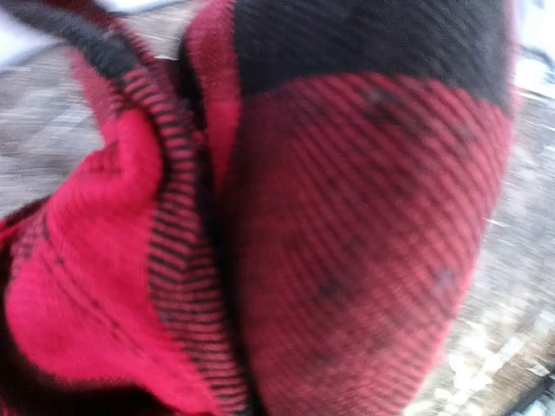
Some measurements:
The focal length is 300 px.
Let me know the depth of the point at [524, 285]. Its depth is about 0.317 m.
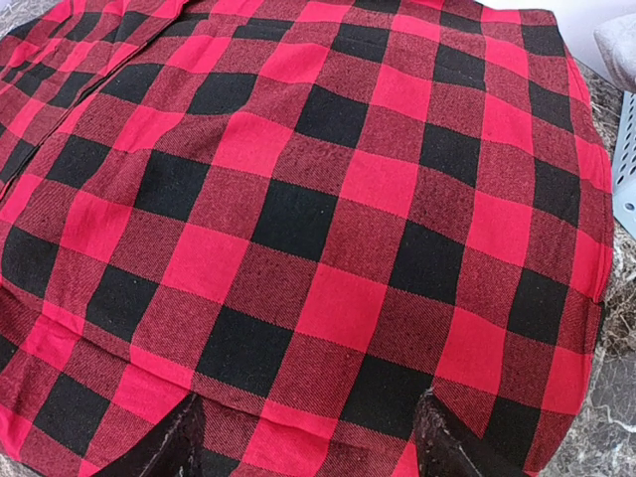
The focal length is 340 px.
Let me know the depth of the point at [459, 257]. Its depth is about 0.181 m.
